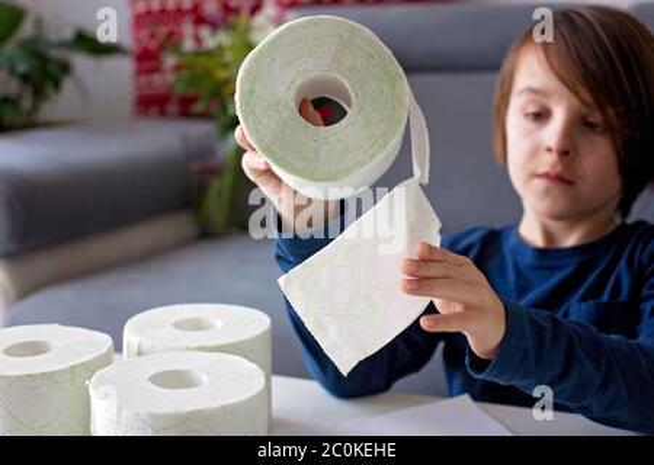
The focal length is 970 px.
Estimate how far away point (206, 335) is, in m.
0.782
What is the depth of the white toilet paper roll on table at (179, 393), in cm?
64.1
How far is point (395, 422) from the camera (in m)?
0.818
